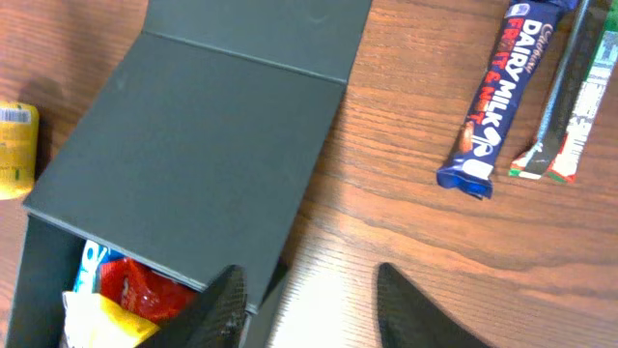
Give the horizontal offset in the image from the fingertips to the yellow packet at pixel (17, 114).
27.5 cm to the left.
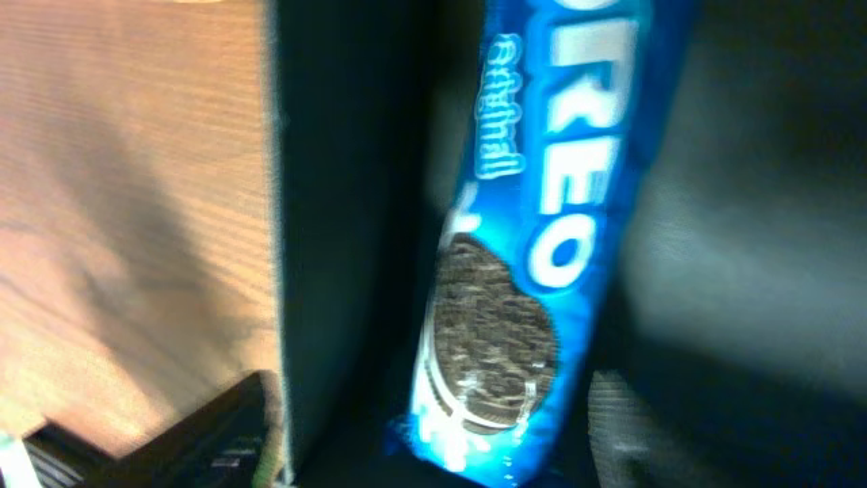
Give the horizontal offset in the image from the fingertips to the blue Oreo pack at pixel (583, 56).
3.2 cm to the right.
